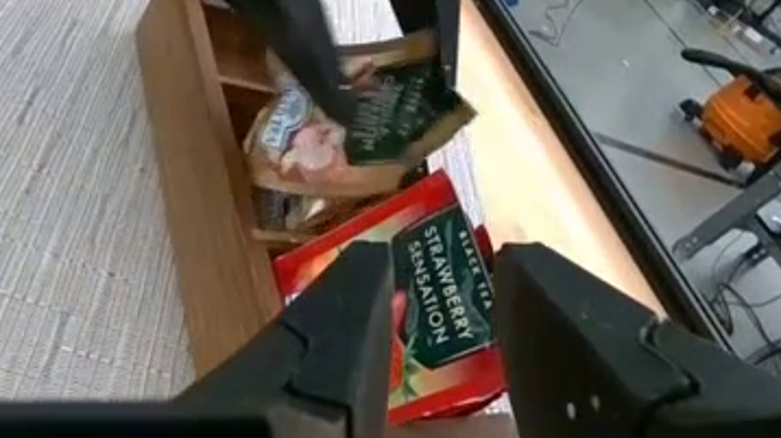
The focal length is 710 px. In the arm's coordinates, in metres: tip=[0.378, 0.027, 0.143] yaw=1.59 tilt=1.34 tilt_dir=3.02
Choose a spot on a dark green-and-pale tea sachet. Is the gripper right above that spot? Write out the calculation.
Dark green-and-pale tea sachet: pixel (376, 116)
Where the gripper would land: below the picture
Error right in the picture ≈ 0.019 m
Error up in the picture ≈ 0.120 m
Picture right, in the arm's axes = (cos(yaw), sin(yaw)) = (cos(1.59), sin(1.59)) = (-0.019, 1.000)
Picture up, in the arm's axes = (-sin(yaw), cos(yaw)) = (-1.000, -0.019)
Move = error right · picture right + error up · picture up = 0.019 · (-0.019, 1.000) + 0.120 · (-1.000, -0.019) = (-0.120, 0.017) m
Target = tip + move = (0.378, 0.027) + (-0.120, 0.017) = (0.258, 0.044) m
Distance to move = √((-0.120)² + 0.017²) = 0.121 m
Lined up (within 0.02 m)? 0.121 ≥ 0.02, so no
